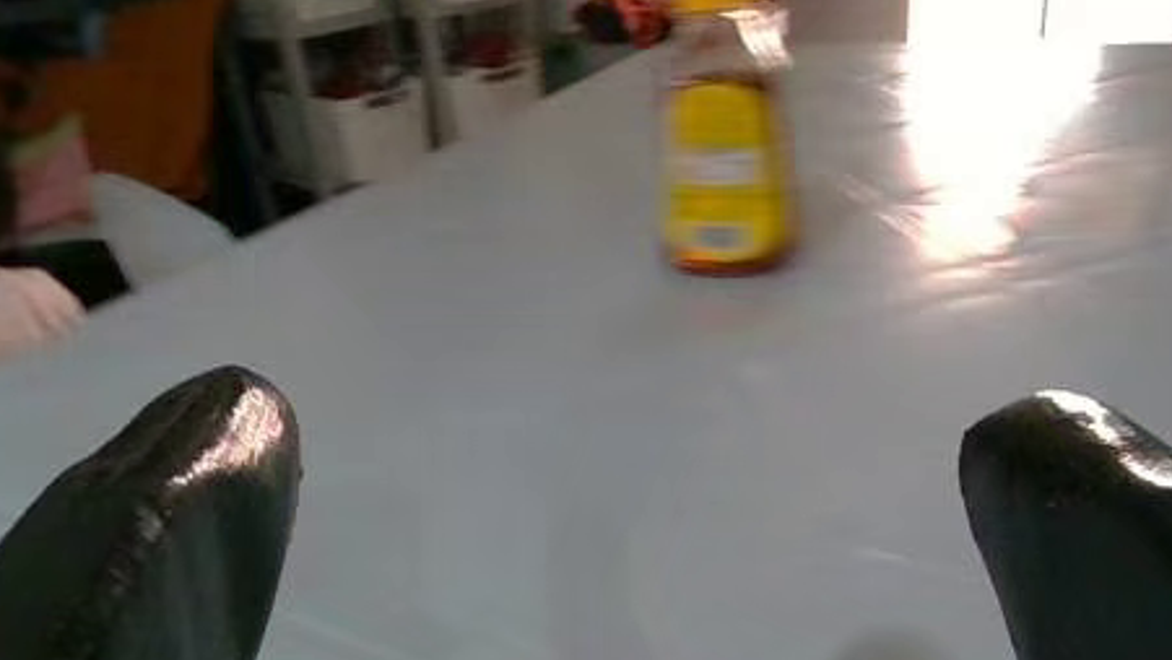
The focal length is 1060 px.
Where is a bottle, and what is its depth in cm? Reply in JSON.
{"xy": [728, 224], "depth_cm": 44.2}
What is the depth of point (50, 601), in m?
0.06
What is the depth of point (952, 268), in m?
0.43
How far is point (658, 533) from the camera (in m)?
0.28
